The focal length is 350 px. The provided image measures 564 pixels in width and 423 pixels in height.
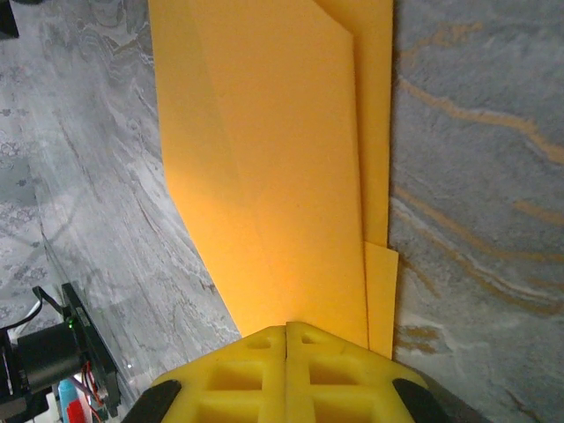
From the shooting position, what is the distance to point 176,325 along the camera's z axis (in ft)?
0.559

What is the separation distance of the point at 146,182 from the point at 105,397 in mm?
311

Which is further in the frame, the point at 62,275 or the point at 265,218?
the point at 62,275

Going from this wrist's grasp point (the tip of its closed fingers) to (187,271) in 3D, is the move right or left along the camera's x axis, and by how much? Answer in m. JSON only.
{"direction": "left", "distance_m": 0.042}

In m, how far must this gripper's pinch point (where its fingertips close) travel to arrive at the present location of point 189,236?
0.064

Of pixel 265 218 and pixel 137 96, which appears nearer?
pixel 265 218

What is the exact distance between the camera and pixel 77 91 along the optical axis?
224 mm

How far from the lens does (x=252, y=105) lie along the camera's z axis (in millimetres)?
86

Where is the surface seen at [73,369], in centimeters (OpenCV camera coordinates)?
(-23.7, 17.8, 38.4)

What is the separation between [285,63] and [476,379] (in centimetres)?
7.1

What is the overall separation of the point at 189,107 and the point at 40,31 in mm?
254

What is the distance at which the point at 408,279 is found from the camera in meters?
0.065

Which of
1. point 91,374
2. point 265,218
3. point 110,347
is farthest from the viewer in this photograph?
point 91,374

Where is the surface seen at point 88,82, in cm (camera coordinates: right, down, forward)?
(-11.5, -7.6, 20.1)

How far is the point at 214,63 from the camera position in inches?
3.77

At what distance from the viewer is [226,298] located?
121 mm

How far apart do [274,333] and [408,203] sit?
0.148ft

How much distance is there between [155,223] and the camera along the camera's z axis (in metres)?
0.164

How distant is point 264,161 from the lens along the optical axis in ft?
0.284

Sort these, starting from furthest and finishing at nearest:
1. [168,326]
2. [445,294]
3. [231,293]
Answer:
[168,326] → [231,293] → [445,294]

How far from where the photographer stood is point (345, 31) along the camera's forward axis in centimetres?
6.1

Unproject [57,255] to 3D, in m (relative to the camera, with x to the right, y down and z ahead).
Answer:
(-0.329, 0.063, 0.498)

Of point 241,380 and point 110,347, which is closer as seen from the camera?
point 241,380

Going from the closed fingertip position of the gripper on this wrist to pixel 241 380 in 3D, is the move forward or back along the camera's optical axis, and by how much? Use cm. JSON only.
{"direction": "back", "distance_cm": 2.1}

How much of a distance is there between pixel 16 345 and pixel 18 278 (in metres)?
0.320

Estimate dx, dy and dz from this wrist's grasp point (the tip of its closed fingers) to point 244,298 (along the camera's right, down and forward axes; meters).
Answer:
(-0.014, -0.007, 0.018)

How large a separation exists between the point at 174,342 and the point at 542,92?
0.596 ft
